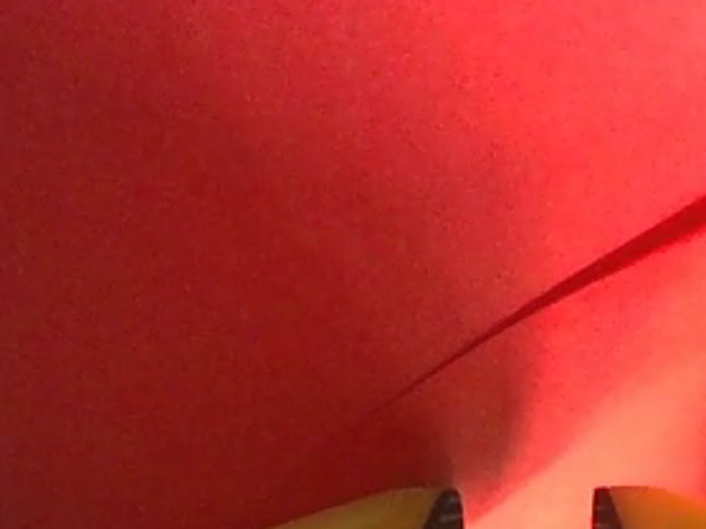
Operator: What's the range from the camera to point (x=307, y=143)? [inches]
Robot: 2.7 in
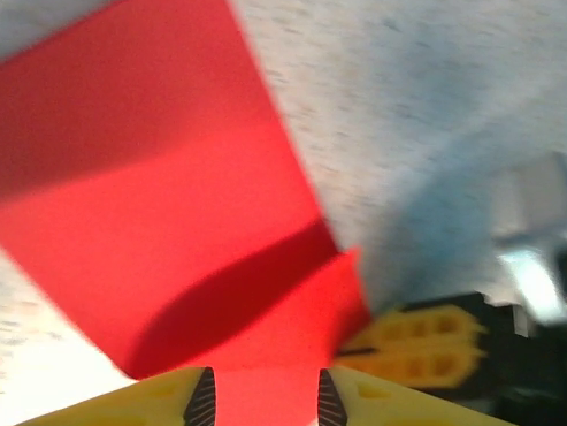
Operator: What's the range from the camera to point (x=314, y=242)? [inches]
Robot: 7.5 in
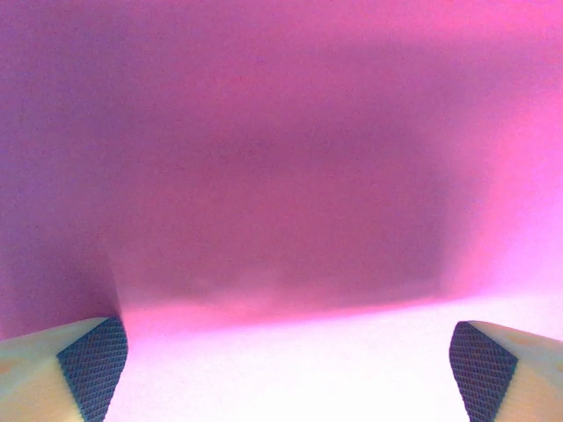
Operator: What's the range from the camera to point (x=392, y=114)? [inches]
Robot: 3.4 in
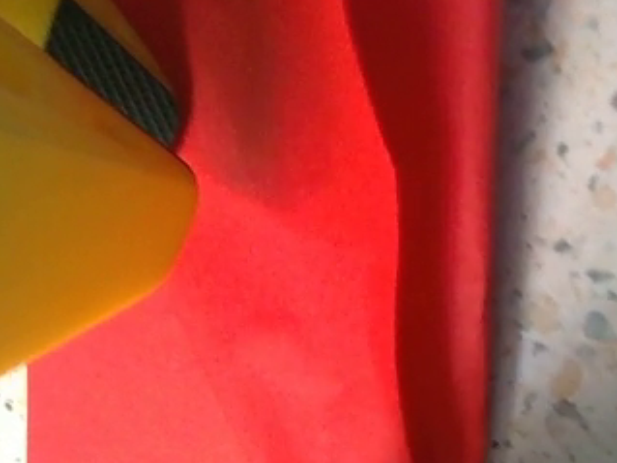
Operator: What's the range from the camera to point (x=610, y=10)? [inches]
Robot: 2.8 in
